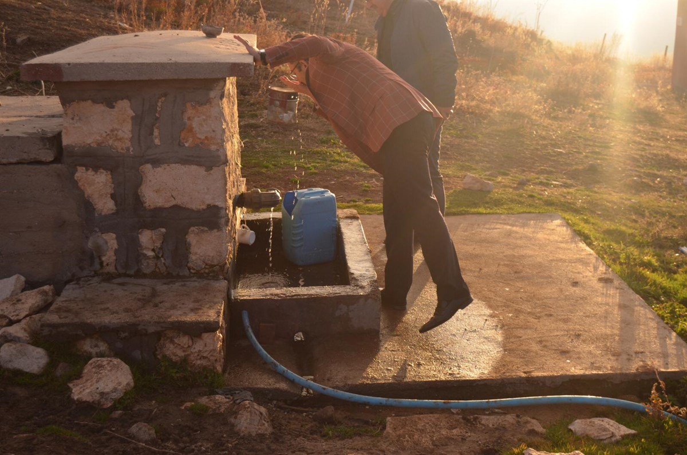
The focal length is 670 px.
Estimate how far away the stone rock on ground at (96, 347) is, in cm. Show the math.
Opposite edges: (75, 348), (109, 346)
Real span ≈ 16.4 cm
Apparent span = √((109 - 75)² + (348 - 346)²) = 34 px
Depth = focal length · real span / apparent span = 670 · 16.4 / 34 = 323.2 cm
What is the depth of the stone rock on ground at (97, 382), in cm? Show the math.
Opposite edges: (68, 384), (134, 384)
Real span ≈ 29.5 cm
Apparent span = 134 - 68 = 66 px
Depth = focal length · real span / apparent span = 670 · 29.5 / 66 = 299.5 cm
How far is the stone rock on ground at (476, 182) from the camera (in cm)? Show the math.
Opposite edges: (462, 180), (494, 186)
Real span ≈ 31.7 cm
Apparent span = √((494 - 462)² + (186 - 180)²) = 33 px
Depth = focal length · real span / apparent span = 670 · 31.7 / 33 = 643.6 cm
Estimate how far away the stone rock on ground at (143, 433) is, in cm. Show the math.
Opposite edges: (127, 432), (155, 432)
Real span ≈ 11.4 cm
Apparent span = 155 - 127 = 28 px
Depth = focal length · real span / apparent span = 670 · 11.4 / 28 = 272.8 cm
